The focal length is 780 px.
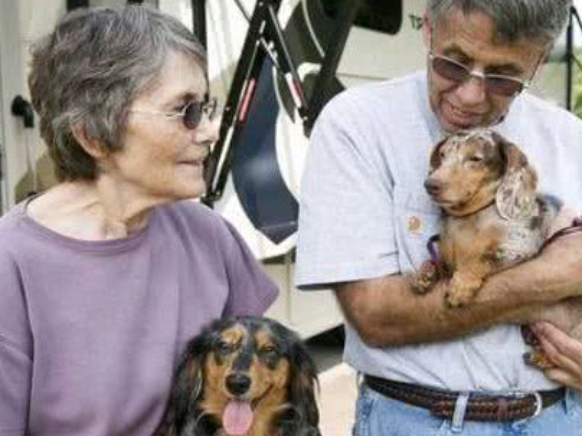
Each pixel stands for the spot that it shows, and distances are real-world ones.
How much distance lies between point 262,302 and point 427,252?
497 mm

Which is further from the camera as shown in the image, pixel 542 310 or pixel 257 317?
pixel 257 317

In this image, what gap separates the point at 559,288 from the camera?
5.15ft

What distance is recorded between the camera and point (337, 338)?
6298 mm

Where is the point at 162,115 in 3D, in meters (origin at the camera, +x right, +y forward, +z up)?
(-0.27, 1.64, 0.21)

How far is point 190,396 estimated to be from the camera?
174 centimetres

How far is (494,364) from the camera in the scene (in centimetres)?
162

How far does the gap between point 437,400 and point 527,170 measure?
0.52m

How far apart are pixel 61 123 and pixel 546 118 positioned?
1.07 m

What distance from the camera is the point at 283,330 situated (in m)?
1.98

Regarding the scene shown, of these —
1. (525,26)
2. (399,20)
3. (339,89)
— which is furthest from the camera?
(399,20)

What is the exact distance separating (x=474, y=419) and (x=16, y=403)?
907mm

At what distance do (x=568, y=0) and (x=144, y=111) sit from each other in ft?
2.98

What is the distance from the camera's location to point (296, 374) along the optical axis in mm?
1985

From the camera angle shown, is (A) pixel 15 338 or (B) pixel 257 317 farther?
(B) pixel 257 317

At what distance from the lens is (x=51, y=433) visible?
5.34 feet

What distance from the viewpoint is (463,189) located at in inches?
62.4

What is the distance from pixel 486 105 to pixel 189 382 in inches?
34.3

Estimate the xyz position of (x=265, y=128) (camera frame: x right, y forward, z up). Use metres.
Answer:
(-0.14, 4.53, 0.52)

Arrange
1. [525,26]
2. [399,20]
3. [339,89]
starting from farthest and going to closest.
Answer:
[399,20], [339,89], [525,26]

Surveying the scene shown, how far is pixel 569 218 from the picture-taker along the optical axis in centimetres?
168

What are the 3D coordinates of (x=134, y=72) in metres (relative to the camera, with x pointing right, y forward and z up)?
(-0.32, 1.61, 0.30)

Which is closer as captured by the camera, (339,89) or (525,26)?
(525,26)
